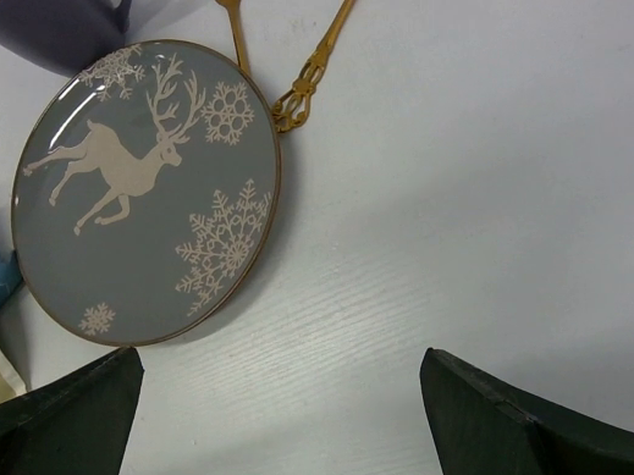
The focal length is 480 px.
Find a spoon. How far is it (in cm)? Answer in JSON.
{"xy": [237, 23], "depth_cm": 33.3}
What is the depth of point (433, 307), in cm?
27.0
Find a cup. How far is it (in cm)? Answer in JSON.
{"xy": [64, 36], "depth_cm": 33.0}
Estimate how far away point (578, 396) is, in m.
0.242
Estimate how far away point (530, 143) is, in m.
0.262
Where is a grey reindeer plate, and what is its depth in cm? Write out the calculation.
Pixel: (148, 182)
Opposite edges: (75, 332), (215, 52)
Span in pixels = √((215 - 75)² + (332 - 52)²) = 313 px
True span ≈ 20.9 cm
Distance from the camera = focal length × true span / span in pixels = 480 × 20.9 / 313 = 32.1 cm
